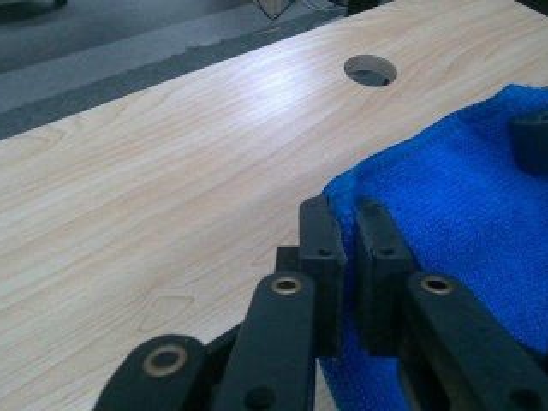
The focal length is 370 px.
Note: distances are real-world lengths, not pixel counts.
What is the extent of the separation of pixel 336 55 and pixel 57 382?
1.070 feet

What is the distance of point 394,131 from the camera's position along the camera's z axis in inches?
11.42

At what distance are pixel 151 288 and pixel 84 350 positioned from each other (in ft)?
0.140

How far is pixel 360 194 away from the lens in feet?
0.332

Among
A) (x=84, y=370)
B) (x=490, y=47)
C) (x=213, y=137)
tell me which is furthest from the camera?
(x=490, y=47)

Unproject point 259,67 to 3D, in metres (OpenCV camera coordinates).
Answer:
(-0.012, -0.125, 0.339)

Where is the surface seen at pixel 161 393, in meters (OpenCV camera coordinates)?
(-0.015, 0.026, 0.052)

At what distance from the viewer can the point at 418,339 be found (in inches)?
2.45

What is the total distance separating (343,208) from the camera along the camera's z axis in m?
0.095

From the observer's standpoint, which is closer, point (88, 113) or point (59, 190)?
point (59, 190)

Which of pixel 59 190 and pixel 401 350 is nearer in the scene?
pixel 401 350

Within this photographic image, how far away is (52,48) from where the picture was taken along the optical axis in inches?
53.26

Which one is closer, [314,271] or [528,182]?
[314,271]

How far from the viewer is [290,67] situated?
13.35 inches

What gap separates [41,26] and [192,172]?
1.552 metres

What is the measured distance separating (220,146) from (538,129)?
0.207 metres

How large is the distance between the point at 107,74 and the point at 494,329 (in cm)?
142.6

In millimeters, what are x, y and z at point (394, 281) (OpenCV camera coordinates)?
(24, 15, 73)

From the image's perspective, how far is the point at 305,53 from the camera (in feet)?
1.154

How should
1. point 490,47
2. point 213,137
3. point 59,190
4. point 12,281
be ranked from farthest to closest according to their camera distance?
point 490,47, point 213,137, point 59,190, point 12,281

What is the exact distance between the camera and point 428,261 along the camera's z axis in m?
0.104

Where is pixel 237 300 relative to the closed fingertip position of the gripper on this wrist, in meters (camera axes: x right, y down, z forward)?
(-0.038, 0.046, 0.097)

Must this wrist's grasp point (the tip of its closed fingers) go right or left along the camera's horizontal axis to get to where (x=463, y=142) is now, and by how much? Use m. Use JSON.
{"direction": "right", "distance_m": 0.048}

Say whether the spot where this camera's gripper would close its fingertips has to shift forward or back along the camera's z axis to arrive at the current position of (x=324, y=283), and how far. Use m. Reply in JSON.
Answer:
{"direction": "back", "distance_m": 0.035}

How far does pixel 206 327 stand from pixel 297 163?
0.129m

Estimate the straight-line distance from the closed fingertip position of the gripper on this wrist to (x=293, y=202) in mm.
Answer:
137

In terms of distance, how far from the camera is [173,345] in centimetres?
6.2
